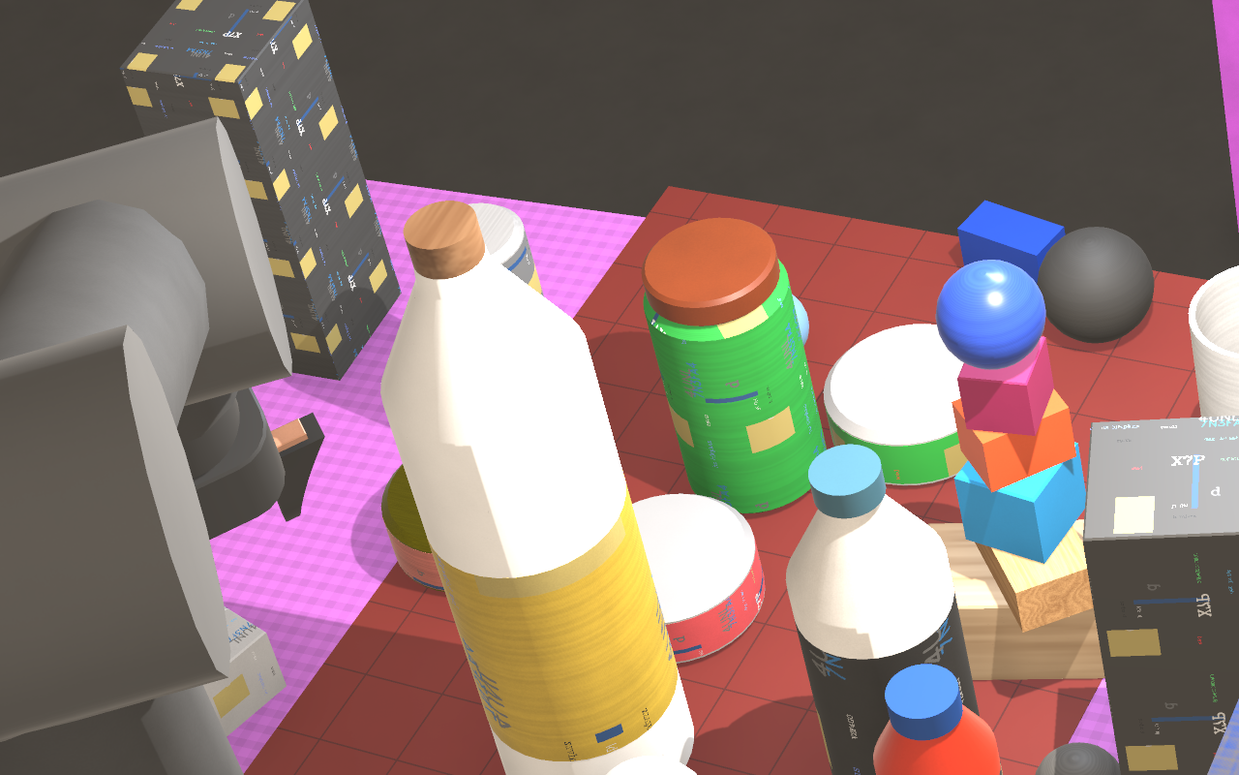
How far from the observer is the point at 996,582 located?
62.12 inches

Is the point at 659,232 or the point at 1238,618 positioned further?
the point at 659,232

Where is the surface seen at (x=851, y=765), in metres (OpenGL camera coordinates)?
(0.099, -0.162, -1.525)

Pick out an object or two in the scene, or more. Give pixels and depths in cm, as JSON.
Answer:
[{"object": "bottle", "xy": [868, 604], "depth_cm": 145.6}]

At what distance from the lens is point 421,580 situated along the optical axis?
1714mm

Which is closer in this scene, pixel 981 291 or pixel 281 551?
pixel 981 291

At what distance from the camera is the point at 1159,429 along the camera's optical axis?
1.434 meters

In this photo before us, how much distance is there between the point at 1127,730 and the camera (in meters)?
1.468

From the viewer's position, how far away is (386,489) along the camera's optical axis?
5.673 ft

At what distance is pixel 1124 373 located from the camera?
1.734 metres

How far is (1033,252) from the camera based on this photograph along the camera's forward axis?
1.760 meters

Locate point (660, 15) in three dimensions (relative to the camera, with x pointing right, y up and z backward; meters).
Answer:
(0.040, 0.358, -3.434)

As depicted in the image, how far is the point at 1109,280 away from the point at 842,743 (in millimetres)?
315

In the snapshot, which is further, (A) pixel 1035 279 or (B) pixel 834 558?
(A) pixel 1035 279

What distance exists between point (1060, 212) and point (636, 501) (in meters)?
1.426

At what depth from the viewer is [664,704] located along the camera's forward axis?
5.154ft

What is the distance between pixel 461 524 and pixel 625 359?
35.7 centimetres

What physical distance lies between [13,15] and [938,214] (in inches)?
42.38
